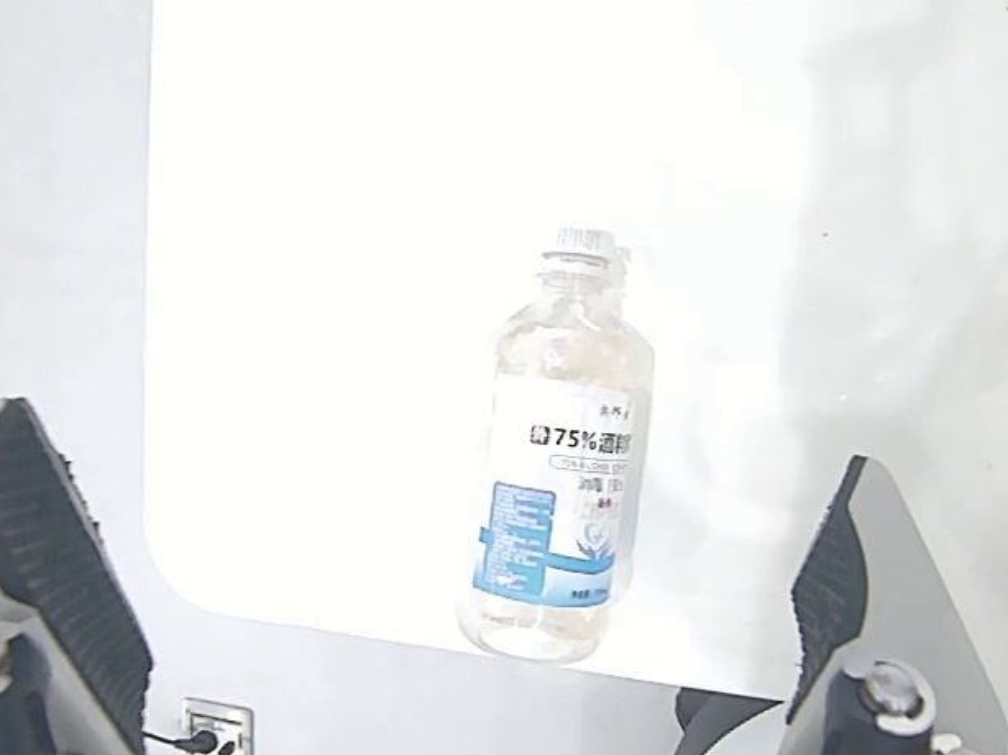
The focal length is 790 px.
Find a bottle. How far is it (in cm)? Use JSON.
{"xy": [570, 361], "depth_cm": 31.3}
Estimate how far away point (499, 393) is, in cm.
32.3
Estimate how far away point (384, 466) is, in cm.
39.6
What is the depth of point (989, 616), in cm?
33.0
